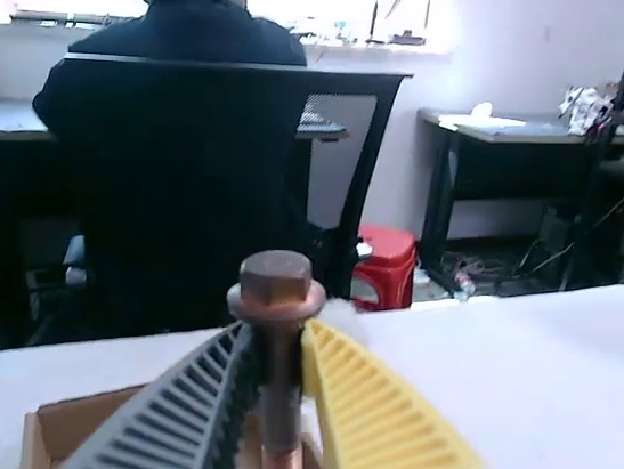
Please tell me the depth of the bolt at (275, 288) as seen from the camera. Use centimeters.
11.6 centimeters

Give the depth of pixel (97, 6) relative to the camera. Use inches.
66.3 inches

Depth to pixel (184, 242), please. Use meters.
0.761 meters

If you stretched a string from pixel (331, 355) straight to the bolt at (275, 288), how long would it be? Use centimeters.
1.9 centimeters

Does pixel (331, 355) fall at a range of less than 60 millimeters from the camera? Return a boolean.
false

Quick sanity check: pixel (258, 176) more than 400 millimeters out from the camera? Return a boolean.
true

